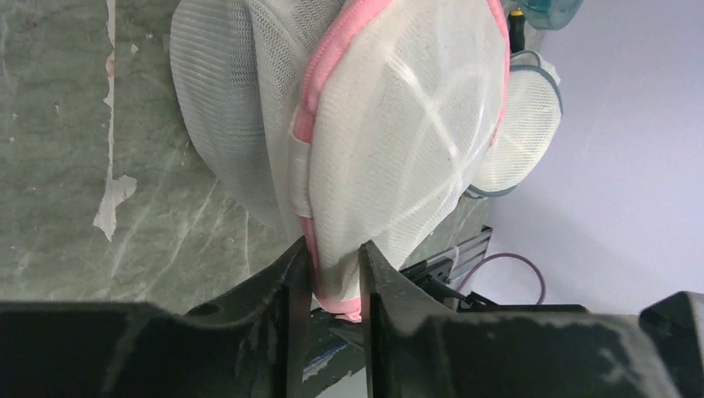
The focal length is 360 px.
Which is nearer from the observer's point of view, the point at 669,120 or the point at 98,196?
the point at 98,196

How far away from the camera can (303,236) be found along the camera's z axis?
0.450ft

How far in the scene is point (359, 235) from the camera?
14.0 cm

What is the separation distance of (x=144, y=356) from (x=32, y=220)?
0.532 ft

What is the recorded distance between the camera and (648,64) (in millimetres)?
527

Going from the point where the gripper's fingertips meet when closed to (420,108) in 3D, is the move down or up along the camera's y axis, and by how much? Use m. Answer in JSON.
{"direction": "up", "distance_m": 0.052}

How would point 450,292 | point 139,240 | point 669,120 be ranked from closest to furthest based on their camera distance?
point 139,240, point 450,292, point 669,120

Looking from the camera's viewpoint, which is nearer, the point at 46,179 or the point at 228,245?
the point at 46,179

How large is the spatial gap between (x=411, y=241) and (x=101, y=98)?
0.492 ft

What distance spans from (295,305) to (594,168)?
64.1 centimetres

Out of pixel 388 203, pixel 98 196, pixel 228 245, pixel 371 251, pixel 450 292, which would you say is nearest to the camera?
pixel 371 251

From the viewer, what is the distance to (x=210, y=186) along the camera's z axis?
208 millimetres

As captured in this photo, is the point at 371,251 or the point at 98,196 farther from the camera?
the point at 98,196

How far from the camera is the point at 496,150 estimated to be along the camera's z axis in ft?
1.489

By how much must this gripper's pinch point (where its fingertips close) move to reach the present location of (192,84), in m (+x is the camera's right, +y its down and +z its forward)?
(-0.064, -0.069, 0.008)

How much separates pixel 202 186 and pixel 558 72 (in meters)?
0.628

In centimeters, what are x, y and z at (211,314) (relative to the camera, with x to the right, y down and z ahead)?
(-2.8, 2.2, 7.1)

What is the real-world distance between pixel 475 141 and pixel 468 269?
55.0 cm

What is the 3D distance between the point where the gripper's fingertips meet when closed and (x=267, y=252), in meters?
0.126

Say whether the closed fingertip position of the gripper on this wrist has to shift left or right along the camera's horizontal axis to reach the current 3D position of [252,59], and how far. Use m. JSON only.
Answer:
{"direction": "left", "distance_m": 0.030}

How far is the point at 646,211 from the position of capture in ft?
1.792

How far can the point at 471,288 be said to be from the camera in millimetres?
743

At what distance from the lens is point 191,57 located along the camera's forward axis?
151 millimetres

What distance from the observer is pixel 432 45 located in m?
0.129

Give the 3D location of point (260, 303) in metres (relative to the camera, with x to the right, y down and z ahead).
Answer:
(-0.020, 0.022, 0.079)

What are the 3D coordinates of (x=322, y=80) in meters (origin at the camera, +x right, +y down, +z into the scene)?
(-0.009, -0.038, 0.112)

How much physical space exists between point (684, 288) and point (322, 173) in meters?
0.663
